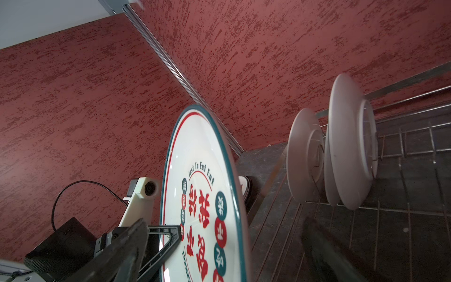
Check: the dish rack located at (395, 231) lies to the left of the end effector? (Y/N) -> N
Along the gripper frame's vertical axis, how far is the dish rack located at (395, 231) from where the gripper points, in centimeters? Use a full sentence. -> In the gripper frame, the vertical correction needed to align with the dish rack located at (395, 231) is 12.6cm down.
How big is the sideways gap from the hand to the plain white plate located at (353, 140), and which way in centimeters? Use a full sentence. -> Compared with the fingertips, the plain white plate located at (353, 140) sits off to the side by 16.7cm to the right.
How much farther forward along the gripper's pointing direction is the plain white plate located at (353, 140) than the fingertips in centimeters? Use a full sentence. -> Projected onto the approach axis, the distance from the fingertips to the plain white plate located at (353, 140) comes to 11.3cm.
